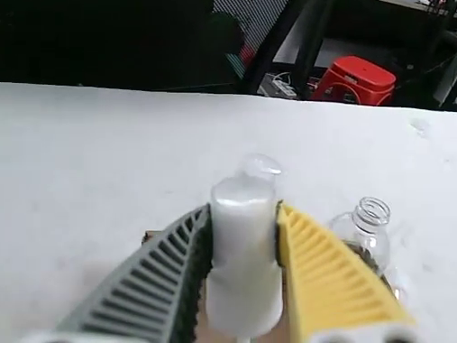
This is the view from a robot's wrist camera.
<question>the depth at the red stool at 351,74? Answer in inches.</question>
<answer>65.0 in</answer>
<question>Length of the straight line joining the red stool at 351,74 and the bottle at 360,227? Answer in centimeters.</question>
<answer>147.8 cm</answer>
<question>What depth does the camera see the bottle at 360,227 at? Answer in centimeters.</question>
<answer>23.5 cm</answer>
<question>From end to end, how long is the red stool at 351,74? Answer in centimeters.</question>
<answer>29.3 cm</answer>
